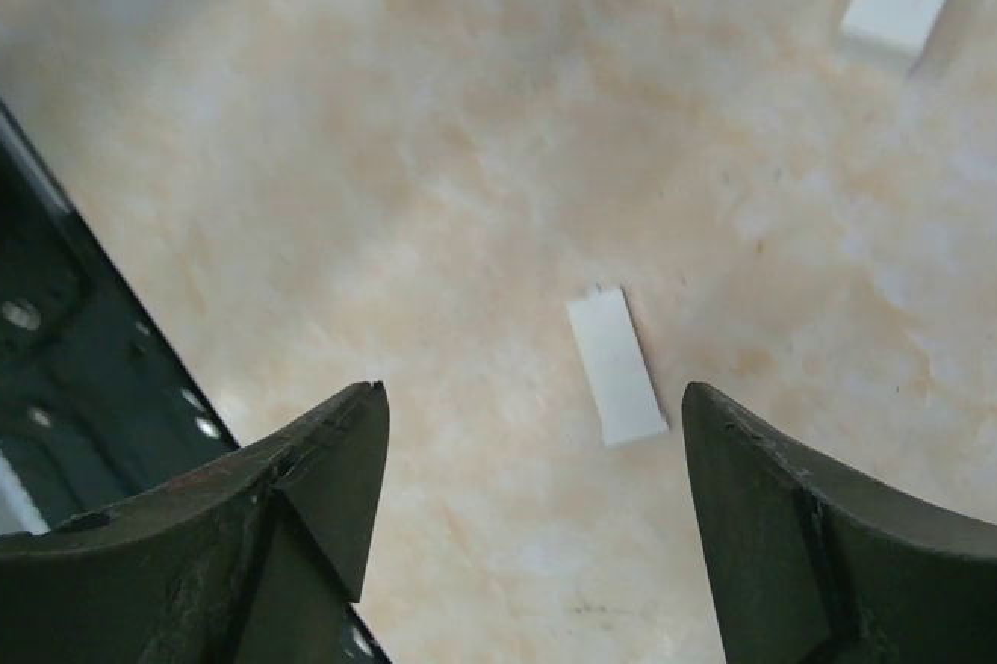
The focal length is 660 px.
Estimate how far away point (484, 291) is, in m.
0.284
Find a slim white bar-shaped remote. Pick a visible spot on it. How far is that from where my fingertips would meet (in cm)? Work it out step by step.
Where the fingertips would meet: pixel (530, 395), depth ≈ 14.9 cm
Slim white bar-shaped remote: pixel (616, 372), depth ≈ 26.8 cm
Ahead = object depth - fingertip depth = 26.8 - 14.9 = 11.9 cm
Right of the fingertips ≈ 3.2 cm
Down from the fingertips ≈ 0.7 cm
Total distance = sqrt(ahead^2 + right^2 + down^2) = sqrt(11.9^2 + 3.2^2 + 0.7^2) = 12.3 cm
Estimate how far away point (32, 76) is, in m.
0.354
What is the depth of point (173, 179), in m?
0.329
